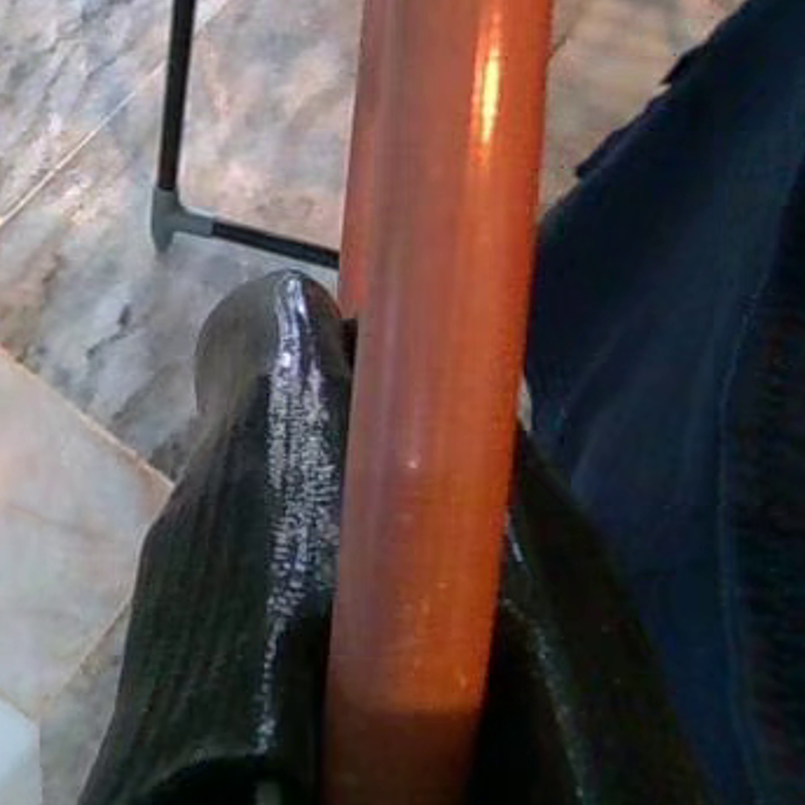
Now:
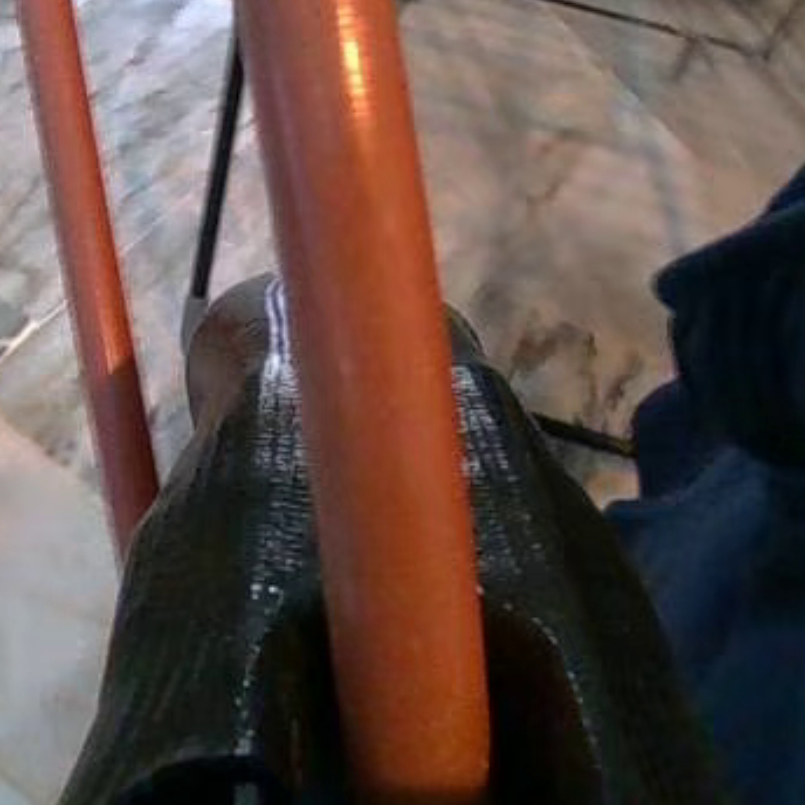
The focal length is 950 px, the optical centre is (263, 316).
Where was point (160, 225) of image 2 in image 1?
[127, 105]
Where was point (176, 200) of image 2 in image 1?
[145, 75]
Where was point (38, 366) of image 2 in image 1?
[4, 266]
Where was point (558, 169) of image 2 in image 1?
[561, 24]
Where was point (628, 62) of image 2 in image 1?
out of view
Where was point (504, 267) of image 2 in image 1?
hidden
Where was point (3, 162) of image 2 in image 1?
out of view
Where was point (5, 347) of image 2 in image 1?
out of view
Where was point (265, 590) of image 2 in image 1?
on the gripper
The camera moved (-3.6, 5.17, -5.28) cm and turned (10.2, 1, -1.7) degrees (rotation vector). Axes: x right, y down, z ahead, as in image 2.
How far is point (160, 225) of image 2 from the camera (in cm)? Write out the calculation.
In image 1: (127, 105)
Lens distortion: small
With the camera's turn undone = (127, 105) rotated by (-10.2, -1, 1.7) degrees = (117, 273)
Shift in y = 273 − 225 = 48 px
Pixels from centre = 273 − 316 = -43 px
Depth = (focal length × move down − pixels from centre × move ahead) / shift = (950 × 5.17 − (-43) × (-5.28)) / 48 = (4911.5 − 227.04) / 48 = 4684.46 / 48 = 97.6 cm
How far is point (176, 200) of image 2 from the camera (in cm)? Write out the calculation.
In image 1: (145, 75)
Lens distortion: small
With the camera's turn undone = (145, 75) rotated by (-10.2, -1, 1.7) degrees = (136, 245)
Shift in y = 245 − 200 = 45 px
Pixels from centre = 245 − 316 = -71 px
Depth = (focal length × move down − pixels from centre × move ahead) / shift = (950 × 5.17 − (-71) × (-5.28)) / 45 = (4911.5 − 374.88) / 45 = 4536.62 / 45 = 100.8 cm
